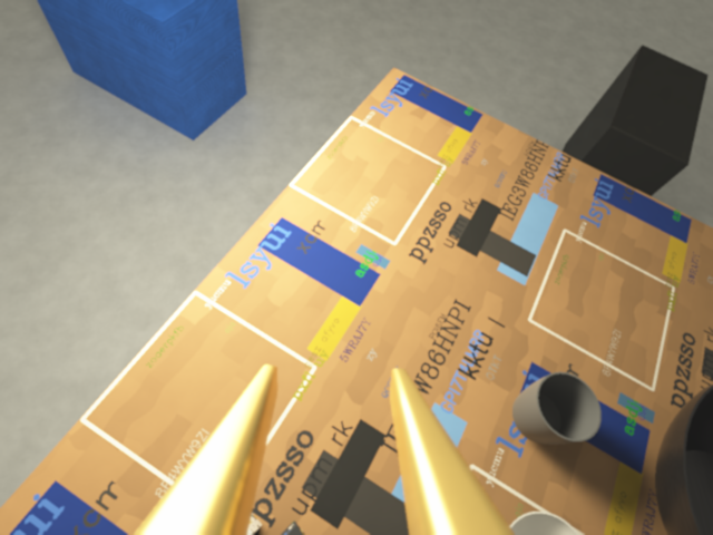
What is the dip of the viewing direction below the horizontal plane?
61 degrees
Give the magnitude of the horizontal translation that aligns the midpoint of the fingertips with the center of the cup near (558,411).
23.8 cm
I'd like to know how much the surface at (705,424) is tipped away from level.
52 degrees
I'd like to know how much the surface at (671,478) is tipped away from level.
75 degrees
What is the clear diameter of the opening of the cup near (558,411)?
5.7 cm
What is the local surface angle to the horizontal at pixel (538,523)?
49 degrees
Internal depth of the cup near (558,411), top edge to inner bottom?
5.5 cm
